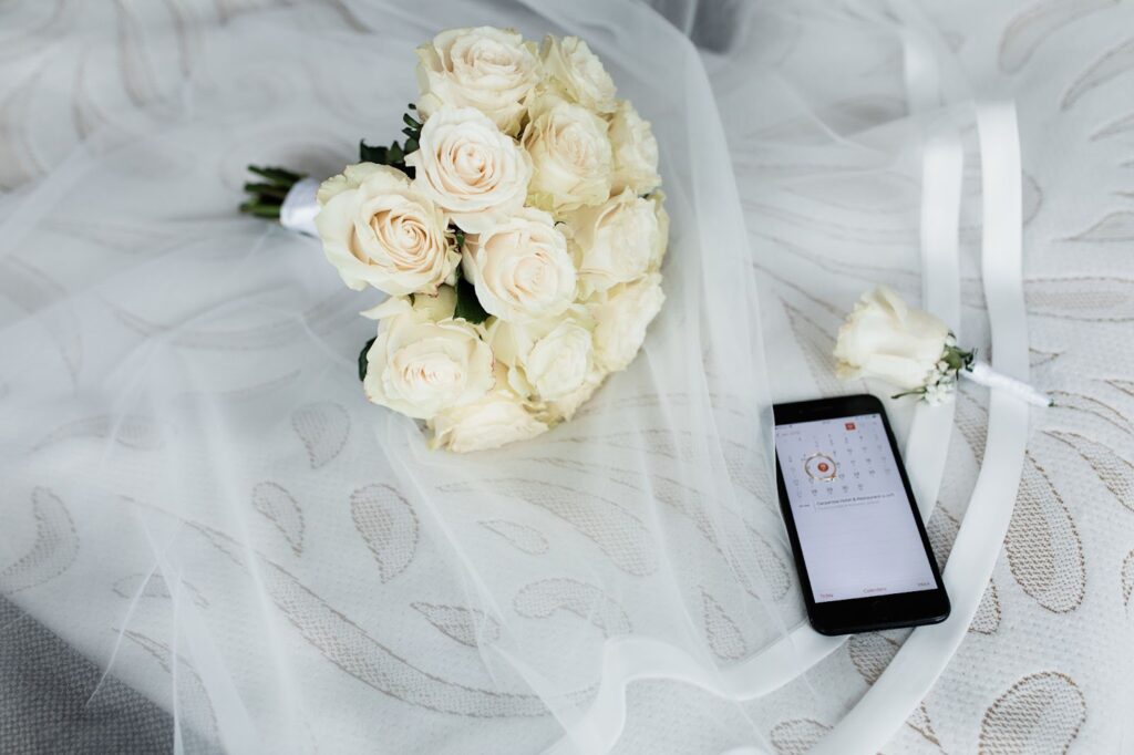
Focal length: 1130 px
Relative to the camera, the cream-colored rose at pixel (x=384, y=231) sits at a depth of 0.491 metres.
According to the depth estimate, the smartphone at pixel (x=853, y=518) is 0.561 metres from the camera.
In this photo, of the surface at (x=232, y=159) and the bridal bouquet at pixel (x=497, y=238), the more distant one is the surface at (x=232, y=159).
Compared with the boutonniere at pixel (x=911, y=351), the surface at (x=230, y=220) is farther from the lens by 0.187 metres.
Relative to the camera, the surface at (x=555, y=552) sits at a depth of 0.558 metres.
